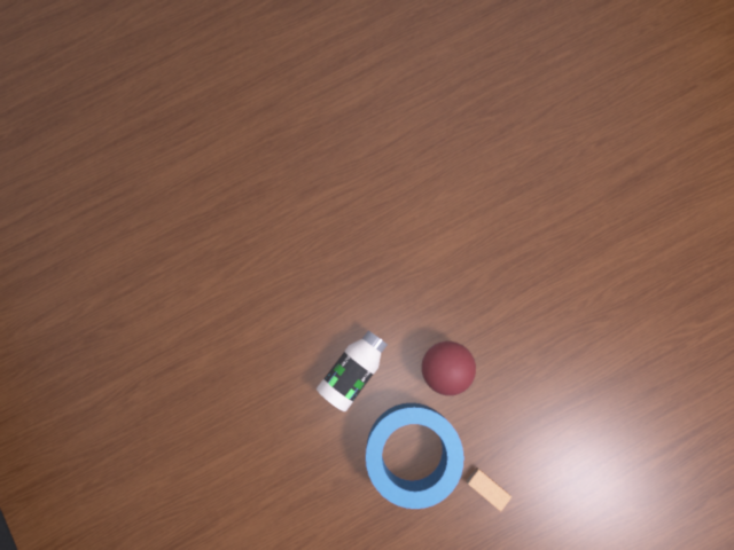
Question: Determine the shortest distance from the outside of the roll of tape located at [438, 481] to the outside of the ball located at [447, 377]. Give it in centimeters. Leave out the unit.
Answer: 2.1

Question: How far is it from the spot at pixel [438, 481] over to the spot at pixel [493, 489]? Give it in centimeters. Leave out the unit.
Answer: 8.1

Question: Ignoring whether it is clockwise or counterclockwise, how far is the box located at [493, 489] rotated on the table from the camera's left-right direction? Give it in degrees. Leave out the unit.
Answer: 39

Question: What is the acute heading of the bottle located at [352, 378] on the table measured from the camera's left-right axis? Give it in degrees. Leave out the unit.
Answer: 53

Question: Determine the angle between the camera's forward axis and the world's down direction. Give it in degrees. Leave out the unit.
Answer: 7

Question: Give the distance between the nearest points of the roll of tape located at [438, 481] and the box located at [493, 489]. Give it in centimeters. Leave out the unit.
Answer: 2.0

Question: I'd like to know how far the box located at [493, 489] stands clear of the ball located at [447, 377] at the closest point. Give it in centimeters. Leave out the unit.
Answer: 9.7

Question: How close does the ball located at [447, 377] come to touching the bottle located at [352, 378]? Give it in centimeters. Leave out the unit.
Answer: 4.6

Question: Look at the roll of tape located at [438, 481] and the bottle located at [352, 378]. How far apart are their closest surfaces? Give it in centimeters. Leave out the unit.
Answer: 3.8

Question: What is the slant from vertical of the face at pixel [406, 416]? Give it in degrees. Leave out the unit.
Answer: 90

